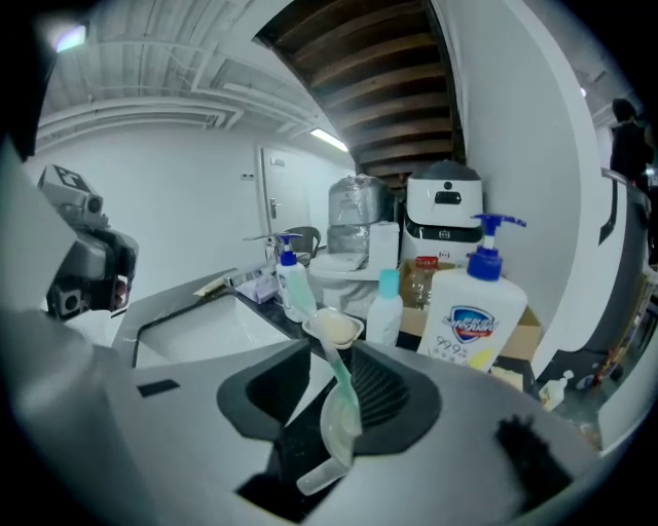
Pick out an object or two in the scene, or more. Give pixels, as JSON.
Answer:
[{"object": "toothbrush", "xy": [339, 410]}]

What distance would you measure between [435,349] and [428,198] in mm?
1022

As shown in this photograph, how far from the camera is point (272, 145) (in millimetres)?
2185

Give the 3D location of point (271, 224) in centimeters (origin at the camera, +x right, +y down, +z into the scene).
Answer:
(-98.8, -64.4, 246.3)

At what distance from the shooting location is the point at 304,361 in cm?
9.4

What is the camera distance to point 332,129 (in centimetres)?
235.0

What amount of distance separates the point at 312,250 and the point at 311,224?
1.846 metres

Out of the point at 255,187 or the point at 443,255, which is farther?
the point at 255,187

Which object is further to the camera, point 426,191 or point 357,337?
point 426,191

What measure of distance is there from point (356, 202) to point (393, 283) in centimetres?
121.3

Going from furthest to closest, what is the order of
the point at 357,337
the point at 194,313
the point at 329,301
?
1. the point at 329,301
2. the point at 194,313
3. the point at 357,337

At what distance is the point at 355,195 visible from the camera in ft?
4.072

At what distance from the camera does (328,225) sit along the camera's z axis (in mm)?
1517

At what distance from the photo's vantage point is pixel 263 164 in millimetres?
2145

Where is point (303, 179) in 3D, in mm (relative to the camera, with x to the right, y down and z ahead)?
(-544, -1676, 2860)

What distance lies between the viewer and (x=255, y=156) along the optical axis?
2017 mm

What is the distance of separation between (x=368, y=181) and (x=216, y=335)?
137.1cm

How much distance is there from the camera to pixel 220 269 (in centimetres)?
192.0
